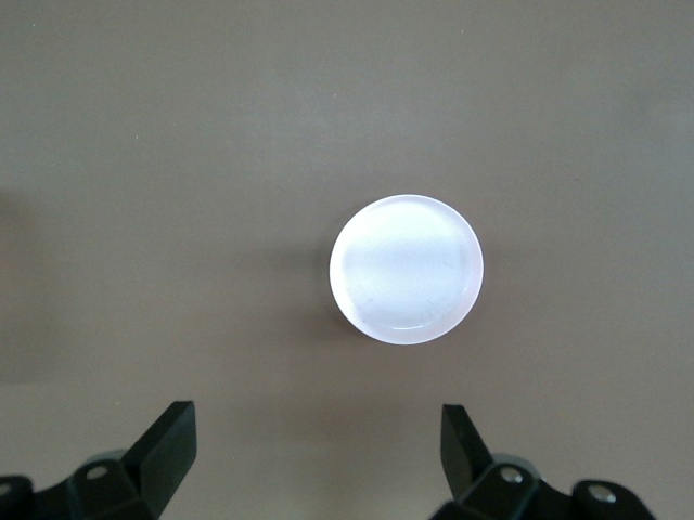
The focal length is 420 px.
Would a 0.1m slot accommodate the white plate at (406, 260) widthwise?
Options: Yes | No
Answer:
No
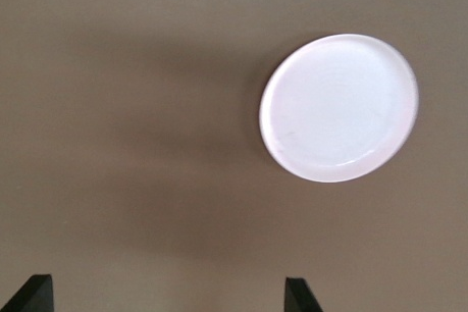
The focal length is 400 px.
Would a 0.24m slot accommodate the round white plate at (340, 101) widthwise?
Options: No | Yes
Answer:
Yes
